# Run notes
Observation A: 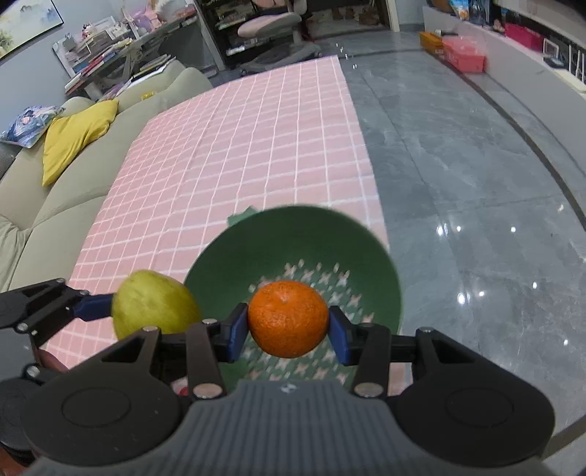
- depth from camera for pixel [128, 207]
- It's 53 centimeters away.
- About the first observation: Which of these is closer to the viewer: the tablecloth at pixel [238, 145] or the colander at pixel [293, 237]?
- The colander.
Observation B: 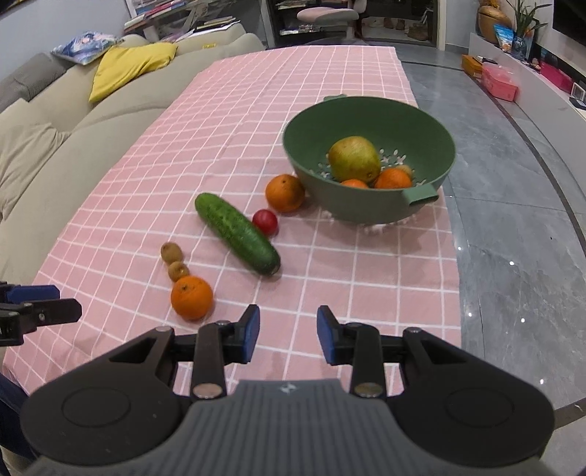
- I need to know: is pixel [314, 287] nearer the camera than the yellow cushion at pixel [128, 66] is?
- Yes
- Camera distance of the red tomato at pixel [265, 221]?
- Estimated at 30 centimeters.
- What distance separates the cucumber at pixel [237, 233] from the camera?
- About 28 centimeters from the camera.
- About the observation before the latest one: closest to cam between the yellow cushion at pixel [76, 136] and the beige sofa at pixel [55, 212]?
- The beige sofa is in front.
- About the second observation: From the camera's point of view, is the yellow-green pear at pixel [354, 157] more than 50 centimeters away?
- No
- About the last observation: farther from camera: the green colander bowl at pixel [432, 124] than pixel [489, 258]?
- No
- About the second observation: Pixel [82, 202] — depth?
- Around 45 centimeters.
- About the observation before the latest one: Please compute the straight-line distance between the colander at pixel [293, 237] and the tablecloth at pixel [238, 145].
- About 31 centimeters, straight-line.
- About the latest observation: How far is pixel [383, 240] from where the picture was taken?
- Roughly 29 centimeters.
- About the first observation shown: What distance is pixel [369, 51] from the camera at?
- I'd estimate 166 centimeters.
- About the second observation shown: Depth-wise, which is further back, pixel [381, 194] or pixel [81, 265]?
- Pixel [81, 265] is more distant.
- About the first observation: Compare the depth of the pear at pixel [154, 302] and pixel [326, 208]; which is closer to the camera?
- The pear at pixel [154, 302] is closer.
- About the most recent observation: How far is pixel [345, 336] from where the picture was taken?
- The camera is 10 centimeters from pixel [345, 336].
